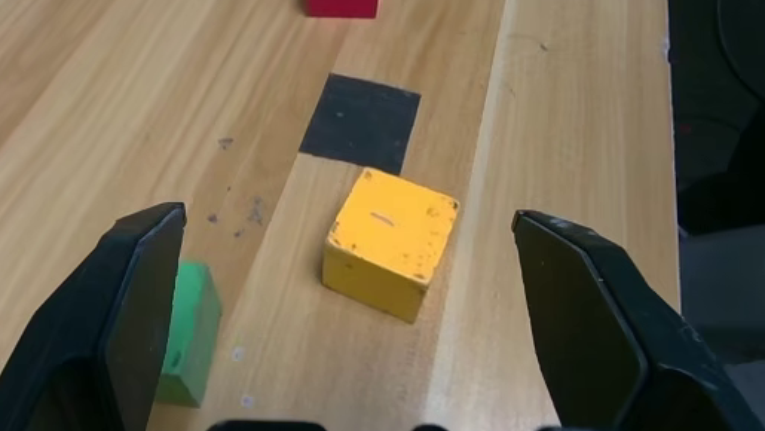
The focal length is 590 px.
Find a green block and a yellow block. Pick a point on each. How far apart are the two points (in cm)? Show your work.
Green block: pixel (195, 323), depth ~ 18.9 cm
Yellow block: pixel (386, 241), depth ~ 20.6 cm
Offset in the image plane ~ 6.9 cm
Depth offset = 20.6 - 18.9 = 1.7 cm
Straight-line distance = sqrt(offset in the image plane**2 + depth offset**2) = sqrt(6.9**2 + 1.7**2) = 7.1 cm
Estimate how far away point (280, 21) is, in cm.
32.7
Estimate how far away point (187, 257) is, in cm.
24.4
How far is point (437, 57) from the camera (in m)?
0.309
